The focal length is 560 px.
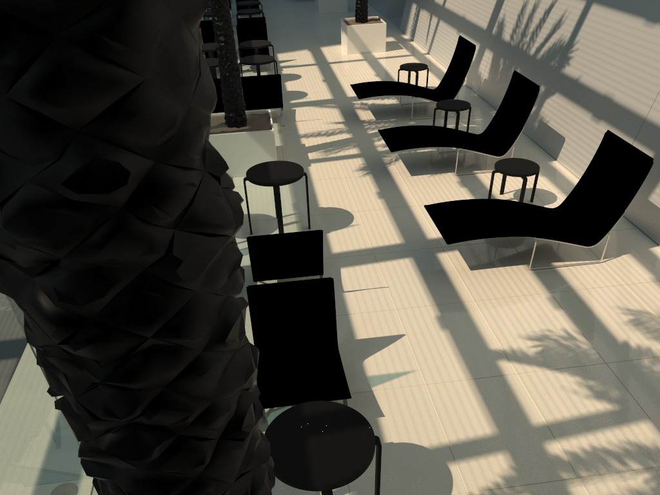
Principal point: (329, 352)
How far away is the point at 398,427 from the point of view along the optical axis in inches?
176

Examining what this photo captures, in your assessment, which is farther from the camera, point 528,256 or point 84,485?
point 528,256

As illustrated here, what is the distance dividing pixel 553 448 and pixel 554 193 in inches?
185

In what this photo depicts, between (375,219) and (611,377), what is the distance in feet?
11.8

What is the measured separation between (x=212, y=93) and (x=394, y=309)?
526 centimetres

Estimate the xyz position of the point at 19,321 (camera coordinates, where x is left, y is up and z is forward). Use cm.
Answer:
(180, 18, 325)

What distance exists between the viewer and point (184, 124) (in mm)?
463

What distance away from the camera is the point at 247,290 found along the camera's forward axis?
14.9 feet

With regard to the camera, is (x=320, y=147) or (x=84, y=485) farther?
(x=320, y=147)

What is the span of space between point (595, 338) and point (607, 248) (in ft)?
5.92

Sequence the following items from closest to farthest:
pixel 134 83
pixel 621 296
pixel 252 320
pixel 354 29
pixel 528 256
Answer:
pixel 134 83 < pixel 252 320 < pixel 621 296 < pixel 528 256 < pixel 354 29

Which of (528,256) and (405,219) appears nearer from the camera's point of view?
(528,256)

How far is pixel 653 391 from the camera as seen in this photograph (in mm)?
4688

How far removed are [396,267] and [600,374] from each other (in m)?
2.45

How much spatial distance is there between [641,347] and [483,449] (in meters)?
2.04

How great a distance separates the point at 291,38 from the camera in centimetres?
1604

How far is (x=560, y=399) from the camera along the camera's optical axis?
465 cm

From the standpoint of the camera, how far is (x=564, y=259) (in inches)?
250

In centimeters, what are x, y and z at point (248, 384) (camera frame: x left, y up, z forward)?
(10, -4, 70)

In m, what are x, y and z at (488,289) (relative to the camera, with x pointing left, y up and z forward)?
(-1.67, 0.66, 5.93)

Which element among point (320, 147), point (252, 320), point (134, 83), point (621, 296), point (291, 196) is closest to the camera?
point (134, 83)

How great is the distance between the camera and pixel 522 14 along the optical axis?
385 inches

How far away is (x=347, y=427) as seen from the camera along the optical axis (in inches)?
136
